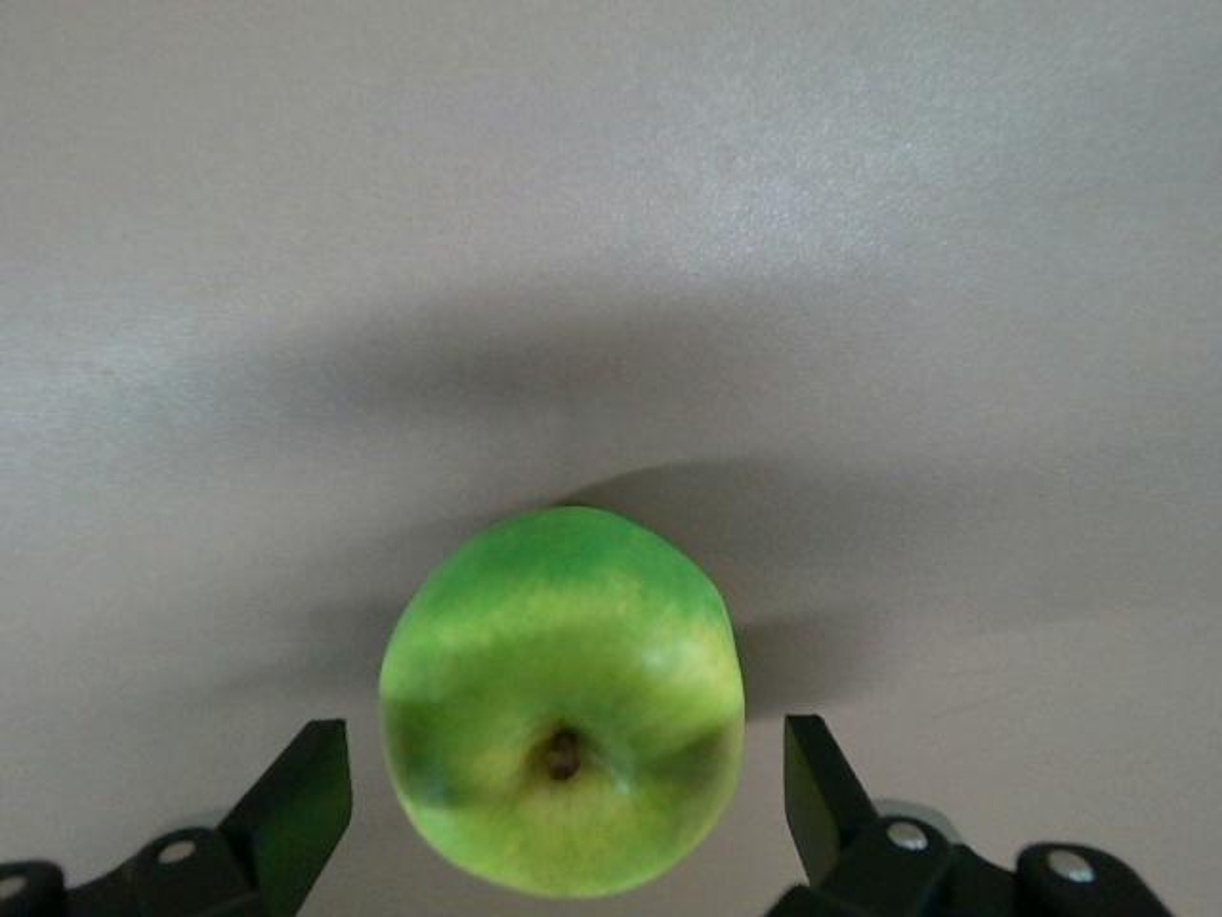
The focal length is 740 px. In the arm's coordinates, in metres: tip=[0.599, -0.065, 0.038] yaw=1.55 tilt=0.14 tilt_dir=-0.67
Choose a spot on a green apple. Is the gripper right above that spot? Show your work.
Green apple: pixel (562, 679)
Spot straight below the gripper: (566, 730)
Error right in the image ≈ 0.003 m
Error up in the image ≈ 0.023 m
Image right, in the arm's axes = (cos(yaw), sin(yaw)) = (cos(1.55), sin(1.55)) = (0.021, 1.000)
Image up, in the arm's axes = (-sin(yaw), cos(yaw)) = (-1.000, 0.021)
Move = error right · image right + error up · image up = 0.003 · (0.021, 1.000) + 0.023 · (-1.000, 0.021) = (-0.023, 0.003) m
Target = tip + move = (0.599, -0.065) + (-0.023, 0.003) = (0.576, -0.062) m
Distance to move = √((-0.023)² + 0.003²) = 0.023 m
Lined up (within 0.02 m)? 0.023 ≥ 0.02, so no
